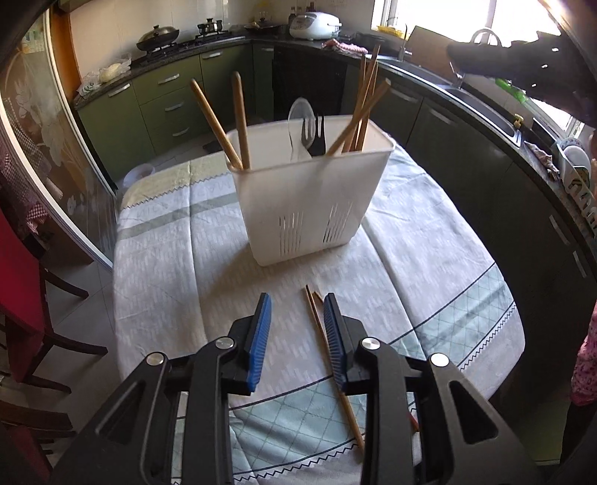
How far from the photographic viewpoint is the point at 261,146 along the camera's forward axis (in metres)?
0.20

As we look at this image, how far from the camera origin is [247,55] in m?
1.20

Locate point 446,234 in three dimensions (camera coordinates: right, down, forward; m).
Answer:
(0.254, -0.018, 0.331)

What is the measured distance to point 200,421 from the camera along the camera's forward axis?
0.04m

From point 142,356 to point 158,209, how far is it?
233mm

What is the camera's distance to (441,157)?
72.4cm

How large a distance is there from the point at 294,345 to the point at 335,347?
0.17m

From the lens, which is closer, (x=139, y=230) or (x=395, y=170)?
(x=139, y=230)

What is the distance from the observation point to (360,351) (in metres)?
0.08

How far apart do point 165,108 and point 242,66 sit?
623 mm

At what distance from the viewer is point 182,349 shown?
0.23 m

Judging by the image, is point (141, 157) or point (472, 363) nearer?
point (472, 363)

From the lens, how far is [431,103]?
62.4cm

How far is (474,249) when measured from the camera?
1.039 feet

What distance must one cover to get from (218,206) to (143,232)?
0.13m

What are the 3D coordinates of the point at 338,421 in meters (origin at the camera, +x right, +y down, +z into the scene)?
(0.045, 0.192, 0.191)

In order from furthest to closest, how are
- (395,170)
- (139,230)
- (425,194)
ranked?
1. (395,170)
2. (425,194)
3. (139,230)

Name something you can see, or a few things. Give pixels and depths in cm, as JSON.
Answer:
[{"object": "white utensil caddy", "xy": [306, 201], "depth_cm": 20.1}, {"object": "counter", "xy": [428, 261], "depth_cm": 30.1}]
